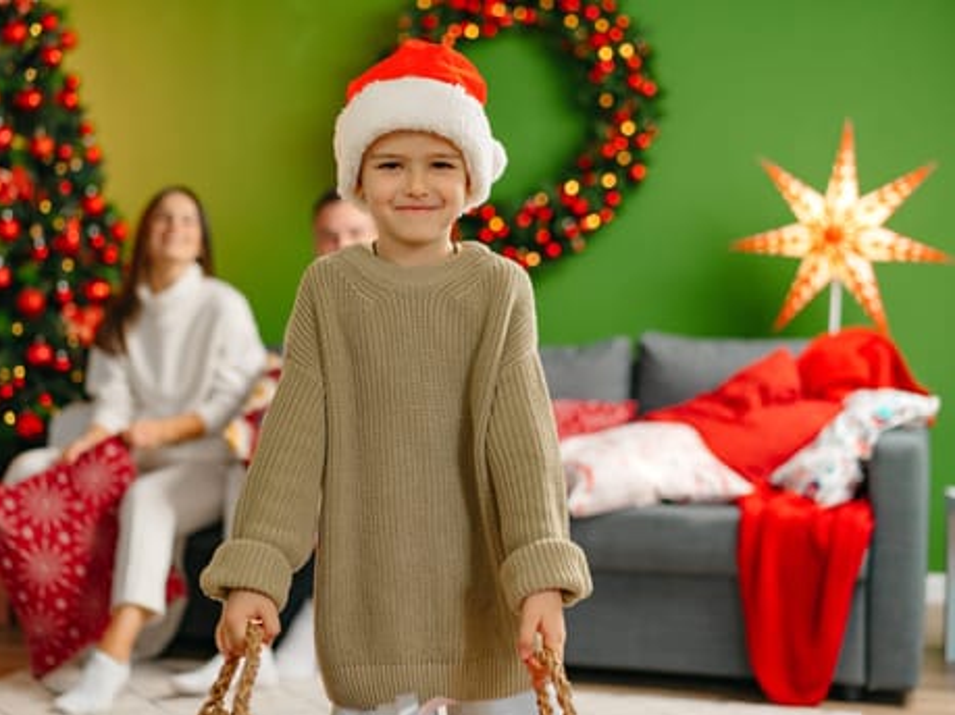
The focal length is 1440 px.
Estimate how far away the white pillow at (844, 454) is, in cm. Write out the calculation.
Edge pixels: (770, 482), (939, 400)
True span ≈ 43.4 cm
Span in pixels = sqrt((939 - 770)^2 + (482 - 400)^2) = 188 px
Distance = focal length * true span / span in pixels = 1440 * 43.4 / 188 = 332.4 cm
